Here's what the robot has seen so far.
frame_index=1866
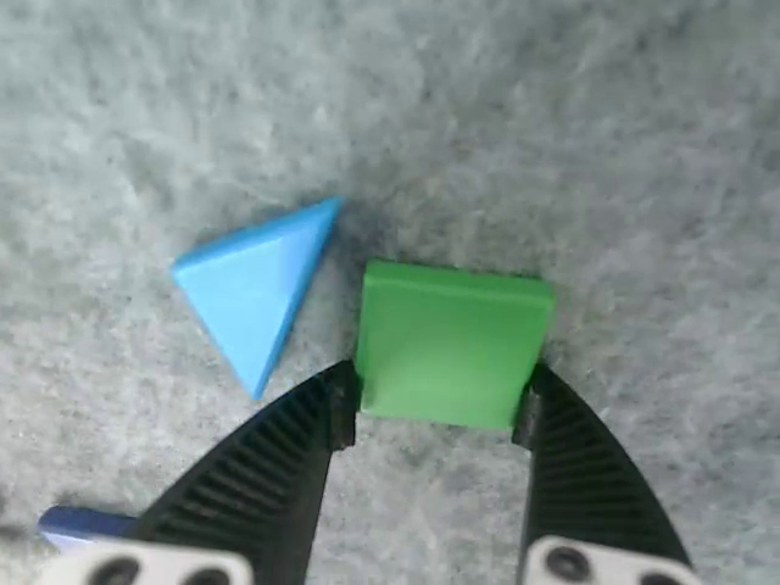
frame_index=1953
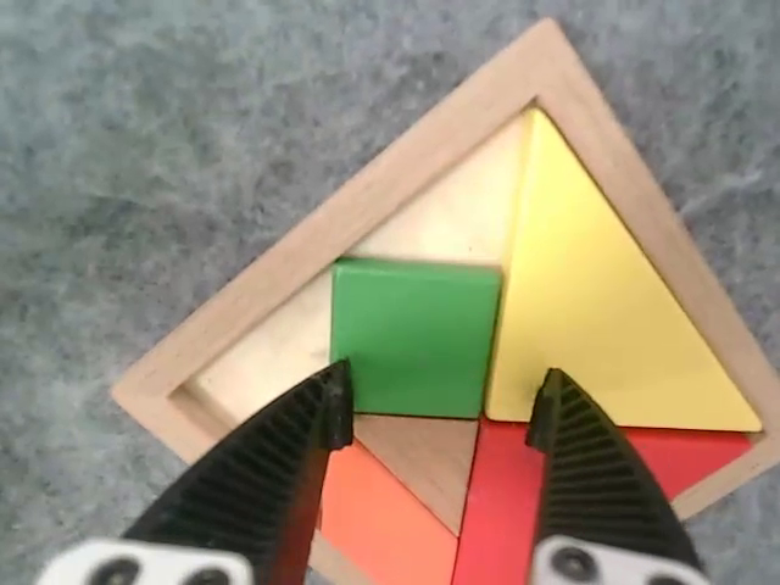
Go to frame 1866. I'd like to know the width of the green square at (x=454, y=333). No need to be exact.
3cm
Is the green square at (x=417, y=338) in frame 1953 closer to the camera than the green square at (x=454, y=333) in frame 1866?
no
